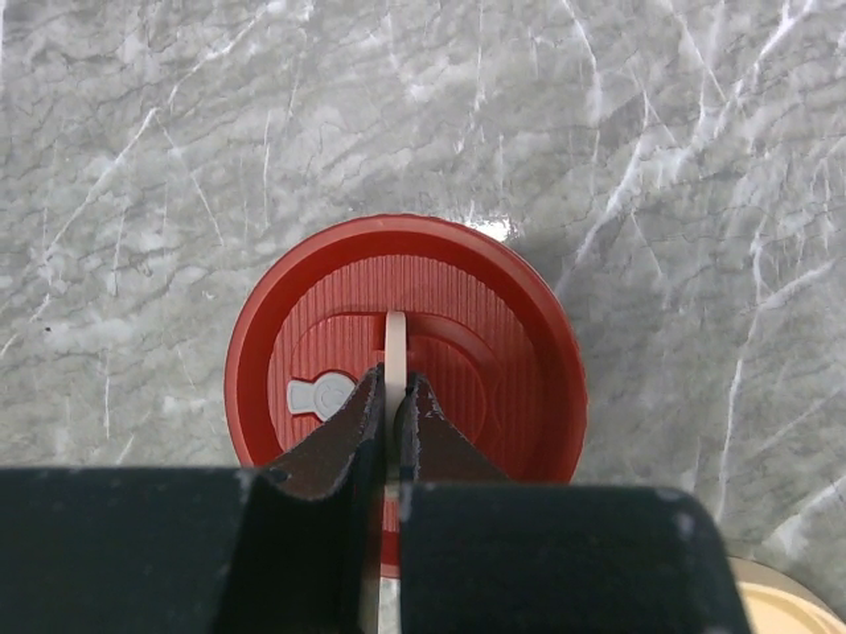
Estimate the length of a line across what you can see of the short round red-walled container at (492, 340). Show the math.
True size ≈ 10.3 cm
Opposite edges: (232, 334), (578, 355)
Apparent size = √((578 − 232)² + (355 − 334)²) = 347 px
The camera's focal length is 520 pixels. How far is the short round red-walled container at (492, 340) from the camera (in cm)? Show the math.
Distance from the camera = focal length × true size ÷ apparent size = 520 × 10.3 ÷ 347 = 15.4 cm
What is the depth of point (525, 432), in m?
0.16
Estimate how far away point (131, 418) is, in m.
0.25
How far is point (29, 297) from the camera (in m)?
0.26
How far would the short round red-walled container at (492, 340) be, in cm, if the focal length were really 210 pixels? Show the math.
Distance from the camera = focal length × true size ÷ apparent size = 210 × 10.3 ÷ 347 = 6.2 cm
